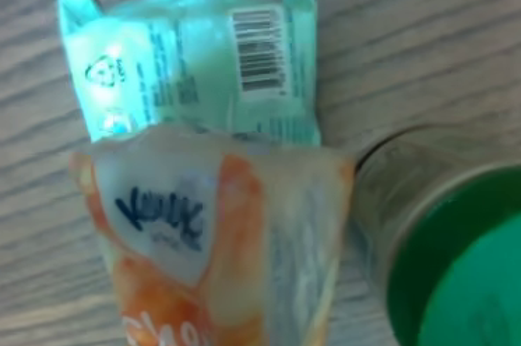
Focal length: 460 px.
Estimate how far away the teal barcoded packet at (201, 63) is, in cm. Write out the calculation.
Physical size ≈ 7.7 cm
Endpoints: (69, 67), (316, 60)
Apparent size = √((316 − 69)² + (67 − 60)²) = 247 px
Depth = focal length × physical size ÷ apparent size = 460 × 7.7 ÷ 247 = 14.3 cm
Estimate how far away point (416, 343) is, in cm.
10.5
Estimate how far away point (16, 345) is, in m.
0.193
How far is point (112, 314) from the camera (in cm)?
19.1
